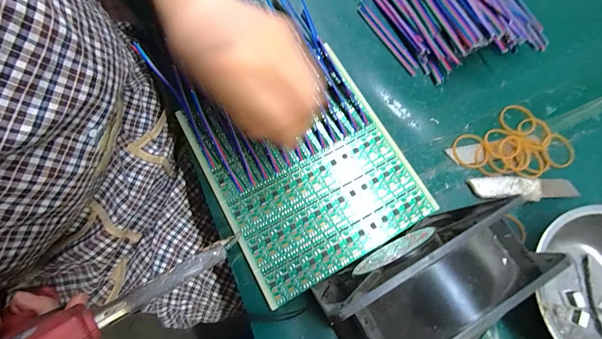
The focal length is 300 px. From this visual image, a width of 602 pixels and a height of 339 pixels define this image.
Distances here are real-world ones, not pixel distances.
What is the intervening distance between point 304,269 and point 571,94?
0.326m

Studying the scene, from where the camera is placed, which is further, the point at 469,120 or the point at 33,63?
the point at 469,120

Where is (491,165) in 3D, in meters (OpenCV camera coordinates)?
(0.181, -0.004, 0.281)

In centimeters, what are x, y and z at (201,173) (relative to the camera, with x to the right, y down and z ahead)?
(-9.0, 0.3, 26.8)

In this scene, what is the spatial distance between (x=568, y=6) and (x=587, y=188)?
0.703 ft

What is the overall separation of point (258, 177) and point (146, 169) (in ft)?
0.469

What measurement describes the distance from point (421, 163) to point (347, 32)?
0.528 ft

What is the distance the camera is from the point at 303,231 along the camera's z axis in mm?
252

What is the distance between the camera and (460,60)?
28.8cm

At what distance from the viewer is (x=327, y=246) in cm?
24.8

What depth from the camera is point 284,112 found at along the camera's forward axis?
0.574 feet

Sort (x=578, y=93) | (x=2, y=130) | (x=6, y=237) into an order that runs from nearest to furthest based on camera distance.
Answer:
(x=2, y=130) < (x=6, y=237) < (x=578, y=93)

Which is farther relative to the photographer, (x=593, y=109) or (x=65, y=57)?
(x=593, y=109)

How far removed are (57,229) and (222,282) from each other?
0.530 ft

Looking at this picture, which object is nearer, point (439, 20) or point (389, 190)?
point (389, 190)

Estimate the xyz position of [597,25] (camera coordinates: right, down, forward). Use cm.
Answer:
(33.0, -16.0, 33.0)

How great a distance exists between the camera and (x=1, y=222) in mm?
201

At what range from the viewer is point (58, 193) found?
227mm

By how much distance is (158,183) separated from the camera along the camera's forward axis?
35.5 centimetres

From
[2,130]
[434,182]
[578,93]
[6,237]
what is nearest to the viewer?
[2,130]

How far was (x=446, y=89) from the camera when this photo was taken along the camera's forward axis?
0.995 ft

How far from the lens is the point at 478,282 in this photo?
0.529 ft

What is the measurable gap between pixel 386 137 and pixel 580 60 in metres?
0.241
